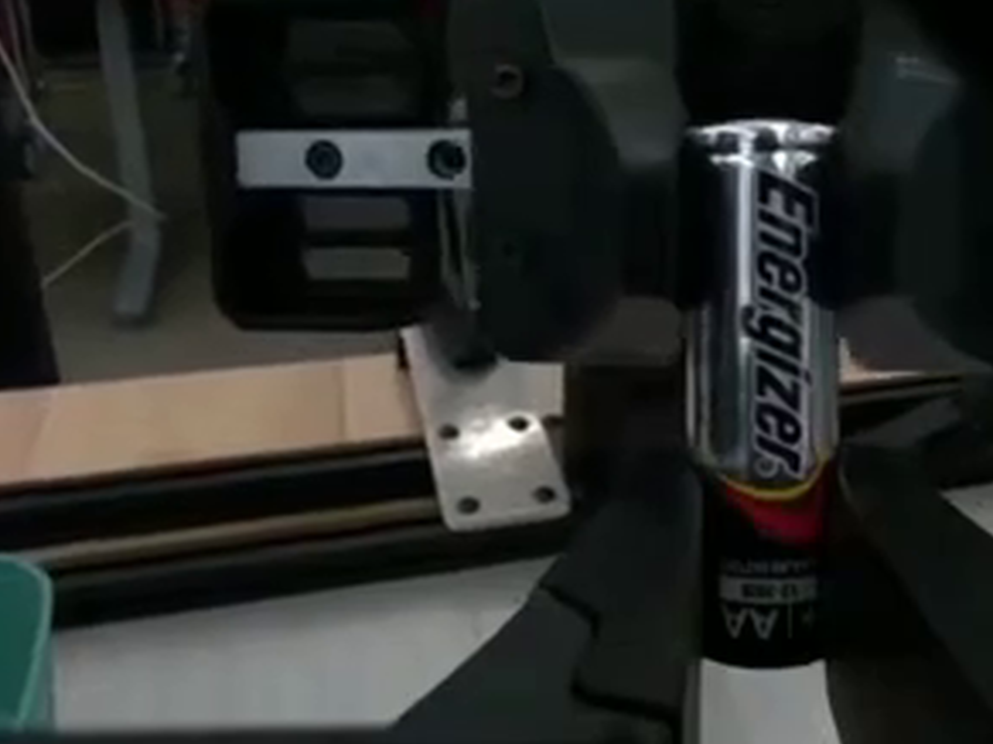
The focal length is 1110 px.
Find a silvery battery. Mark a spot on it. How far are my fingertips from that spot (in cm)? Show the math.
Where the fingertips would meet: at (754, 500), depth ≈ 11.0 cm
Silvery battery: at (762, 349), depth ≈ 9.6 cm
Ahead = object depth - fingertip depth = 9.6 - 11.0 = -1.4 cm
Right of the fingertips ≈ -0.1 cm
Down from the fingertips ≈ -1.5 cm
Total distance = √(ahead² + right² + down²) = √((-1.4)² + (-0.1)² + (-1.5)²) = 2.1 cm
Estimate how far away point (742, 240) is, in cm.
9.6
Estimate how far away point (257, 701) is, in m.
0.36
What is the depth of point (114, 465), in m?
0.46
